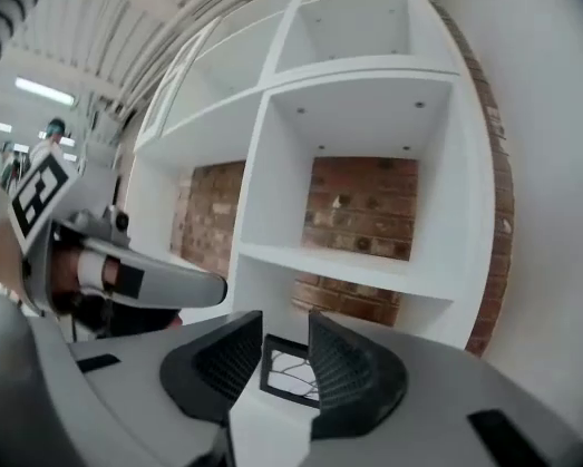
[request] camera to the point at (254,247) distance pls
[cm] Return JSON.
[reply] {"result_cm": 21.1}
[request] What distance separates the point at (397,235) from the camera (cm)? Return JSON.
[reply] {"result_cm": 40.4}
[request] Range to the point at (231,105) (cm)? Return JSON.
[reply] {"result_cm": 26.4}
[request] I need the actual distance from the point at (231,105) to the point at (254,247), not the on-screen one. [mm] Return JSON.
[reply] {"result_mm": 279}
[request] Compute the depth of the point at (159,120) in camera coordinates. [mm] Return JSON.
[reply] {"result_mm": 381}
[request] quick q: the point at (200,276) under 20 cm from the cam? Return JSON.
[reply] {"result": true}
